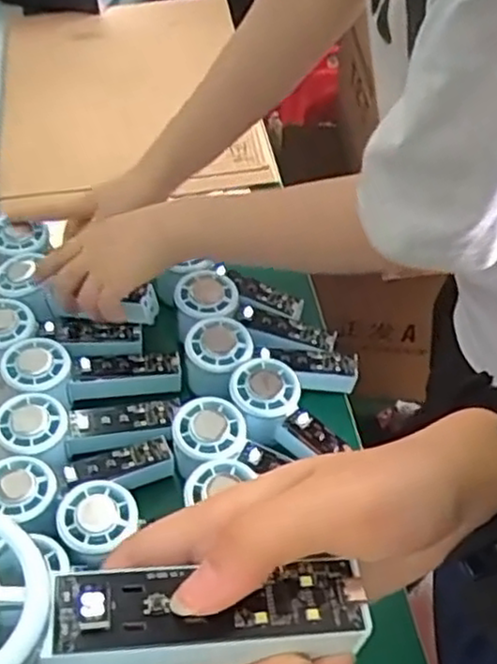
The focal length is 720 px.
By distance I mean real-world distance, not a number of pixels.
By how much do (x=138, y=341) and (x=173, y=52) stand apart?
54.5 cm

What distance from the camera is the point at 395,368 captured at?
1382 millimetres

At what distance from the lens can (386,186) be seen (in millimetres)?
433

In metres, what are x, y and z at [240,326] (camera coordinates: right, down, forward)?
(-0.007, -0.003, 0.623)

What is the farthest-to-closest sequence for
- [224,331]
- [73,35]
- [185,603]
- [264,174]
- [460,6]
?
[73,35], [264,174], [224,331], [460,6], [185,603]

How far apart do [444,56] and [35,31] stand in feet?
2.418

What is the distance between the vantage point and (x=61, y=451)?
558mm

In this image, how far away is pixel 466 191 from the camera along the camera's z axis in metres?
0.415

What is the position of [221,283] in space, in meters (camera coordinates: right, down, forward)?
(-0.024, -0.042, 0.659)

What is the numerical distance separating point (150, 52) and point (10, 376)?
586mm

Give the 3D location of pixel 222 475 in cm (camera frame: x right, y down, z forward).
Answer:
(-1.9, 10.8, 52.9)

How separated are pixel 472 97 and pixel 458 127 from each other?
0.67 inches

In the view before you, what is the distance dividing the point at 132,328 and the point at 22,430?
0.473ft

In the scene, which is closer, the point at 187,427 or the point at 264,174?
the point at 187,427

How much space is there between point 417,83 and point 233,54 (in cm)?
30.3

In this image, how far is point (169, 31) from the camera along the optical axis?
1.022 meters

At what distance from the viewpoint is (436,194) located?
42.2 centimetres

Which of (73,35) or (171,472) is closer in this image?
(171,472)

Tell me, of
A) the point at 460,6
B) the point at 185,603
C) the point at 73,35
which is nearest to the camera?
the point at 185,603

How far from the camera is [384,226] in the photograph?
44.8 centimetres

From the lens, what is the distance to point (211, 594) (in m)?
0.199

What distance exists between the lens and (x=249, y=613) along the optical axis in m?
0.208

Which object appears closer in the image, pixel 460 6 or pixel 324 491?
pixel 324 491
